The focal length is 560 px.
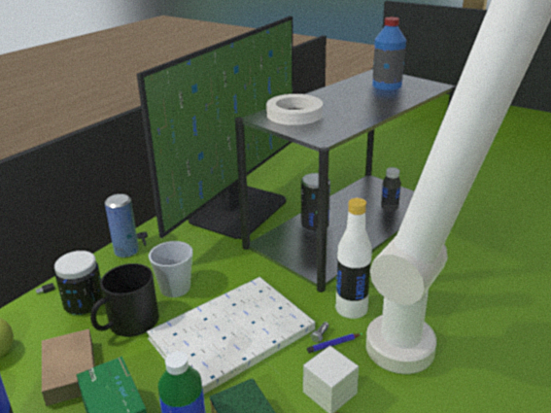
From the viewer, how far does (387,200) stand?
1.346 metres

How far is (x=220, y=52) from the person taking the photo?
45.38 inches

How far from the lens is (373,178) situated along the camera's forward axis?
1.507 m

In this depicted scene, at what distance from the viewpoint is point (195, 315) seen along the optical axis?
103.4 cm

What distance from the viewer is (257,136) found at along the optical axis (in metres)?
1.368

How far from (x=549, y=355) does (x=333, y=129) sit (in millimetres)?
539

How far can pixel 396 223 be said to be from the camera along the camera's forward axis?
1.304m

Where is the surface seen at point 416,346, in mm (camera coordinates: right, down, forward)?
(233, 231, 928)

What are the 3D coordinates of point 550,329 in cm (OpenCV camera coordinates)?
(49.3, 22.1, 100.4)

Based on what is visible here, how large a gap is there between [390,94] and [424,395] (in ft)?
2.050

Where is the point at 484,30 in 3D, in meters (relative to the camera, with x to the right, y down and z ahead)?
(0.245, -0.206, 0.641)

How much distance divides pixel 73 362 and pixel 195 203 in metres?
0.422

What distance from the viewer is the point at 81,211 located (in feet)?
5.022

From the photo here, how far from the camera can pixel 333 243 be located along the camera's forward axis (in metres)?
1.241

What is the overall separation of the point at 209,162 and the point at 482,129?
664mm

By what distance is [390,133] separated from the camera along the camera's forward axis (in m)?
1.794
